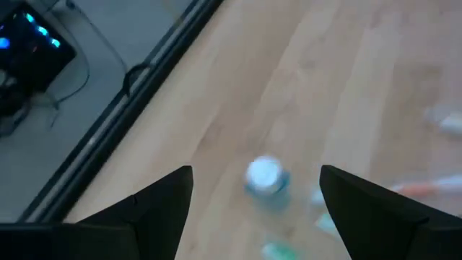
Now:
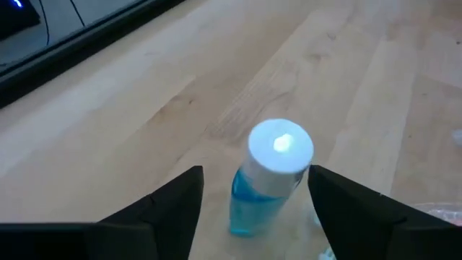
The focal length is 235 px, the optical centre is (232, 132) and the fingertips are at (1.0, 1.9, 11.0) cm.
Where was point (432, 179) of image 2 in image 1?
[403, 155]
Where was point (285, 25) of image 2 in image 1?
[281, 36]
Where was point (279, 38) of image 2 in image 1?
[277, 52]
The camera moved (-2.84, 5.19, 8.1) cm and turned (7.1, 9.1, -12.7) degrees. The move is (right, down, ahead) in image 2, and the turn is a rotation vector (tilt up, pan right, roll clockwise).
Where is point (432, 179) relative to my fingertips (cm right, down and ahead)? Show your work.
In image 1: (403, 155)
Lens distortion: small
Without the rotation = (403, 155) rotated by (-7.1, -9.1, 12.7) degrees = (344, 212)
Disparity in x = 344 − 432 = -88 px
Pixels from centre = 344 − 232 = 112 px
Depth = (focal length × move right − pixels from centre × move ahead) ÷ disparity = (235 × (-2.84) − 112 × 8.1) ÷ (-88) = (-667.4 − 907.2) ÷ (-88) = -1574.6 ÷ (-88) = 17.9 cm
Right of the camera ≈ 15.5 cm
Down from the camera ≈ 3.6 cm
Offset = (right, down, depth) − fingertips = (15.5, 3.6, 17.9) − (1.0, 1.9, 11.0) = (14.5, 1.7, 6.9) cm
Would closing now pinch that exact spot? no
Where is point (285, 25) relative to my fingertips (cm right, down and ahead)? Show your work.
In image 1: (281, 36)
Lens distortion: small
Without the rotation = (281, 36) rotated by (-7.1, -9.1, 12.7) degrees = (258, 78)
Disparity in y = 78 − 25 = 53 px
Pixels from centre = 78 − 132 = -54 px
Depth = (focal length × move down − pixels from centre × move ahead) ÷ disparity = (235 × 5.19 − (-54) × 8.1) ÷ 53 = (1219.65 − (-437.4)) ÷ 53 = 1657.05 ÷ 53 = 31.3 cm
Right of the camera = (x − centre x) × depth ÷ focal length = (285 − 232) × 31.3 ÷ 235 = 7.1 cm
Down from the camera = (y − centre y) × depth ÷ focal length = (25 − 132) × 31.3 ÷ 235 = -14.3 cm
Offset = (right, down, depth) − fingertips = (7.1, -14.3, 31.3) − (1.0, 1.9, 11.0) = (6.1, -16.2, 20.3) cm
Would closing now pinch that exact spot? no
